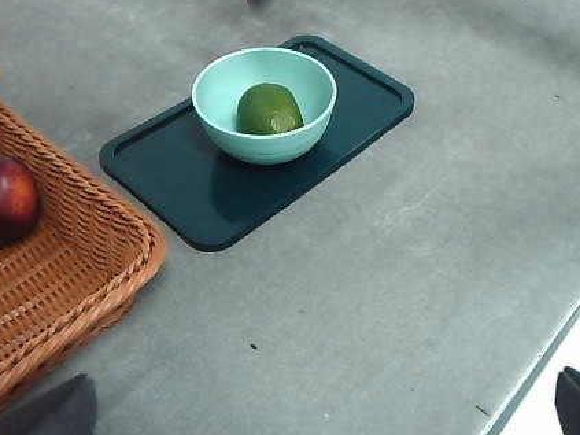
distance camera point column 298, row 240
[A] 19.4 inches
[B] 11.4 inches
[A]
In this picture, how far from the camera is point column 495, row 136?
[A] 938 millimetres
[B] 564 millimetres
[B]
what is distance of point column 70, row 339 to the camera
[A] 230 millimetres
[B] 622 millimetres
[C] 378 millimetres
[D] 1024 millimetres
[C]
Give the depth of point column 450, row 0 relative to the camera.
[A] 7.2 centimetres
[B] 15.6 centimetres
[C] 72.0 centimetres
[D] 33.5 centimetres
[C]
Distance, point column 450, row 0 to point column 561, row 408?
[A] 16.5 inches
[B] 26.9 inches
[B]
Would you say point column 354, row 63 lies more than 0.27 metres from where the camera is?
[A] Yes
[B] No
[A]
